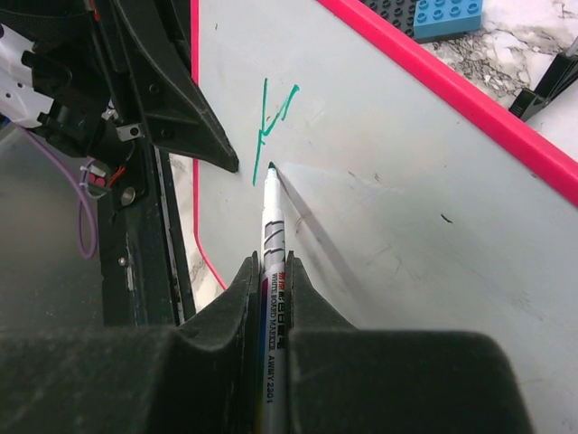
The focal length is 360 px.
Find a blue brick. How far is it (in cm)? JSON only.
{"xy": [440, 18], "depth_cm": 35.9}
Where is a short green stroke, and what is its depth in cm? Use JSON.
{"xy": [282, 113], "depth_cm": 15.7}
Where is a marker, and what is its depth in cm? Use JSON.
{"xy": [274, 321], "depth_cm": 10.4}
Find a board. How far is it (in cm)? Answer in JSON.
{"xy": [430, 207], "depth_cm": 11.8}
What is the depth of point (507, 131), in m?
0.089
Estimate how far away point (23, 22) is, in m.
0.244
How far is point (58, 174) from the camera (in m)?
0.670
